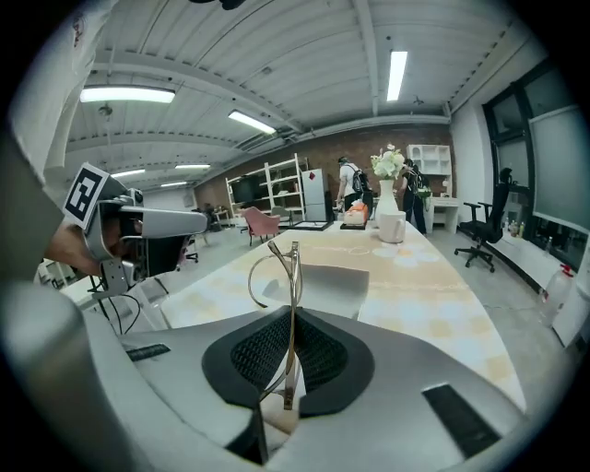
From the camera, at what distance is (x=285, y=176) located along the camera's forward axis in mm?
4067

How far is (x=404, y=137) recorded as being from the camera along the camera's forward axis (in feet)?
7.944

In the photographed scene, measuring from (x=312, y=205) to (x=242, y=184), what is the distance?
2496 millimetres

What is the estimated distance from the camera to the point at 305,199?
3.600 meters

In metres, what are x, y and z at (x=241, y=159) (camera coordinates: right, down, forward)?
(-1.969, -2.854, 4.621)

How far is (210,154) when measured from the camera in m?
3.942

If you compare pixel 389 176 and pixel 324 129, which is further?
pixel 324 129

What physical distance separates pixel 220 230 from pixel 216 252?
2.850m

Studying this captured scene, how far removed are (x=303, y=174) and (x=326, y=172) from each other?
77.8 cm

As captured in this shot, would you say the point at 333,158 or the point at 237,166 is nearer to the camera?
the point at 333,158

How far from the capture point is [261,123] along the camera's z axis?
2.286m

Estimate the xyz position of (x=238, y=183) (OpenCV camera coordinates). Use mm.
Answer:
(-1933, -1768, 4404)

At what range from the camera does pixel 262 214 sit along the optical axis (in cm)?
268.3

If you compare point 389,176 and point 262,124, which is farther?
point 262,124

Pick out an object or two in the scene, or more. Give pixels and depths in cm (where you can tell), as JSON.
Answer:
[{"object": "glasses", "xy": [289, 276]}, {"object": "flower vase", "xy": [386, 199], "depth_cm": 48.5}, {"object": "case", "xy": [323, 288], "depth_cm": 23.5}]

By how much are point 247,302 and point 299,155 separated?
14.416ft

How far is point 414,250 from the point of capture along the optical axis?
1.040ft

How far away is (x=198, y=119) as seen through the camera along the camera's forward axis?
201.1 centimetres
